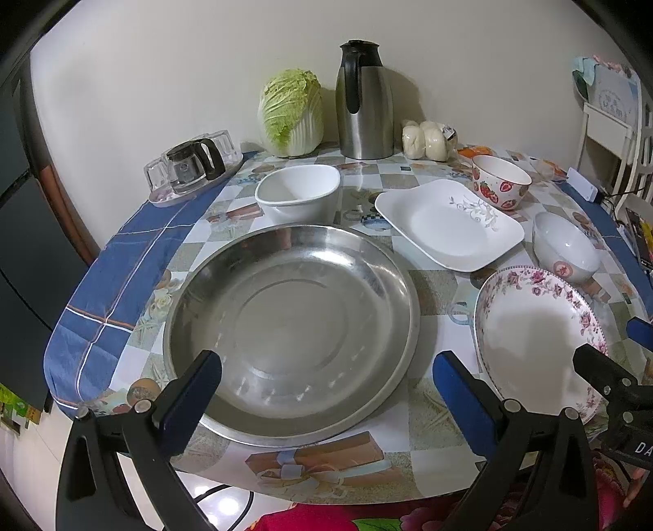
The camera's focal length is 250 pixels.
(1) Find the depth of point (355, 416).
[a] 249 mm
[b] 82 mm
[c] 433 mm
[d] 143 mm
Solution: d
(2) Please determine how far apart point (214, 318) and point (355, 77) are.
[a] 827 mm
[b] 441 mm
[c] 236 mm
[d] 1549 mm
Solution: b
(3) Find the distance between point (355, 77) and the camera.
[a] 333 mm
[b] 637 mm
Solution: a
